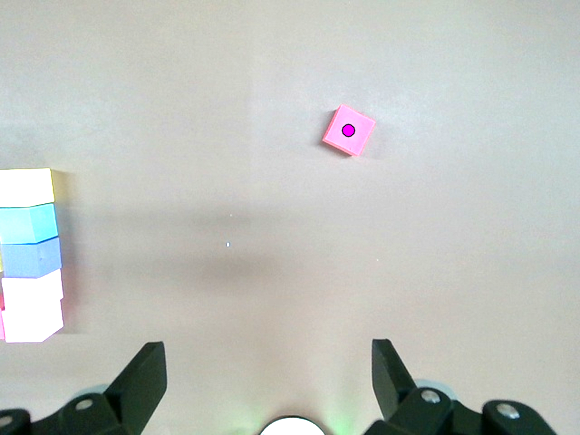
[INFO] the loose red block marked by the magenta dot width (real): 2.5 inches.
